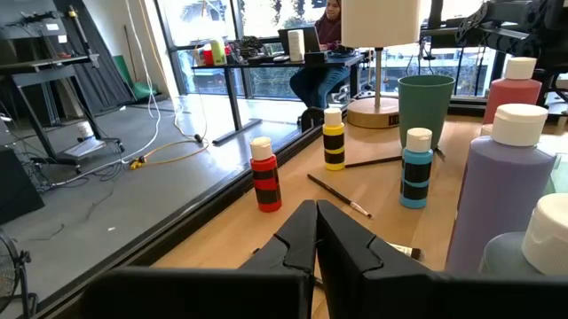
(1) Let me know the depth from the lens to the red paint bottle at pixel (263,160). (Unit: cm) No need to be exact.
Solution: Roughly 36 cm from the viewpoint.
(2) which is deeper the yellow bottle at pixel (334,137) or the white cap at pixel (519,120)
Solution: The yellow bottle, it's more distant.
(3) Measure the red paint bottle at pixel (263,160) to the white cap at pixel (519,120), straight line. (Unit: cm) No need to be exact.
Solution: Approximately 25 cm.
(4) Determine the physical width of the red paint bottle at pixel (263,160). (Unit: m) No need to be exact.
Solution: Probably around 0.03 m.
